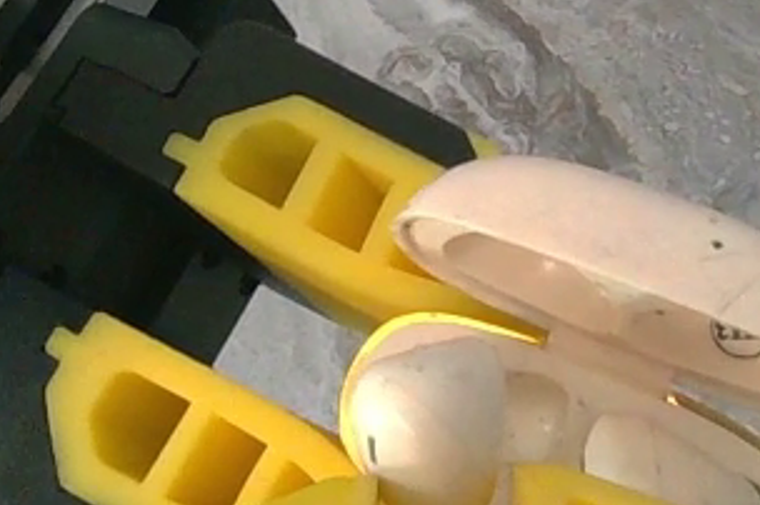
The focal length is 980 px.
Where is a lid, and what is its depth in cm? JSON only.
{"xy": [583, 251], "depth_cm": 10.0}
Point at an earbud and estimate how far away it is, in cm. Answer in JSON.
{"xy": [423, 408], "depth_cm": 9.3}
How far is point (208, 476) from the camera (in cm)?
12.0
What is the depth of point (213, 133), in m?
0.13
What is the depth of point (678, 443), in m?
0.11
